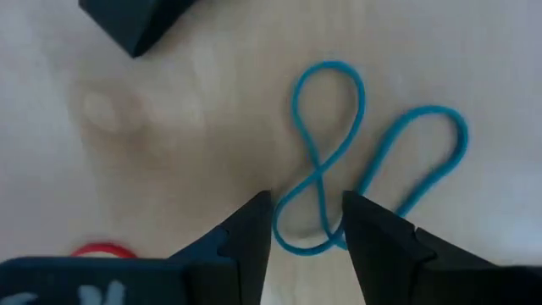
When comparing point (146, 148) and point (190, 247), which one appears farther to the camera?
point (146, 148)

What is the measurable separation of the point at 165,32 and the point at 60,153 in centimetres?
5.5

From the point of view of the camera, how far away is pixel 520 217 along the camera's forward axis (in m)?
0.110

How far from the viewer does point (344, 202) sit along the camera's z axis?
103 millimetres

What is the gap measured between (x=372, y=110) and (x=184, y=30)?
6.6cm

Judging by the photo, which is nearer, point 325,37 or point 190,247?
point 190,247

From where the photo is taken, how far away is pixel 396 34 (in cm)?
8.8

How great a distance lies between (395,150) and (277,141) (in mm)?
43

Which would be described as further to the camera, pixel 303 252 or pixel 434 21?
pixel 303 252

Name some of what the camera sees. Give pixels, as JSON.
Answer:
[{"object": "twisted blue rubber band", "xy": [318, 174]}]

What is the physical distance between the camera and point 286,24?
85 millimetres

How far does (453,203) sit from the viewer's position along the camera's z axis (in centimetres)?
10.7

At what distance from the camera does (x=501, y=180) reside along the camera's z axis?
0.105 metres

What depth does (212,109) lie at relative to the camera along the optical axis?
0.298ft

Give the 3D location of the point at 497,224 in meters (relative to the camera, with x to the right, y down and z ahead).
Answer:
(0.091, 0.028, 0.111)

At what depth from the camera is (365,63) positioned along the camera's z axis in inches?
3.53

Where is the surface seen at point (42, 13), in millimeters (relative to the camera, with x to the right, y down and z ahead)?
(-68, -42, 80)
